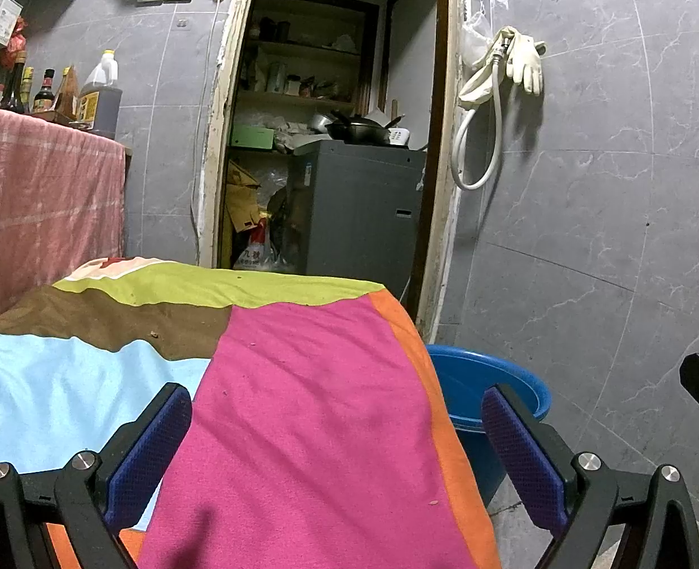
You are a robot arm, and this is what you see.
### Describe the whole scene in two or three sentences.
A gripper with two dark jaws faces a surface covered by a cloth with large blocks of pink, blue, brown, green and orange. Behind it, an open doorway leads to a cluttered storage space with shelves and a dark grey cabinet-like unit with a pan on top. Grey tiled walls surround the doorway, with bottles on a pinkish cloth-covered surface to the left and a hose and pale gloves hanging to the right.

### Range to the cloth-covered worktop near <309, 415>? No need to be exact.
Close to 22 cm.

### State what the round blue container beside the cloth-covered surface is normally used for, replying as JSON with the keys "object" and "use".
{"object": "round blue container", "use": "holding things such as water, laundry or rubbish"}

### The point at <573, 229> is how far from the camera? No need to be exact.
I'd say 70 cm.

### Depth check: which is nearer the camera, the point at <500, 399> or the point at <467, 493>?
Closer: the point at <500, 399>

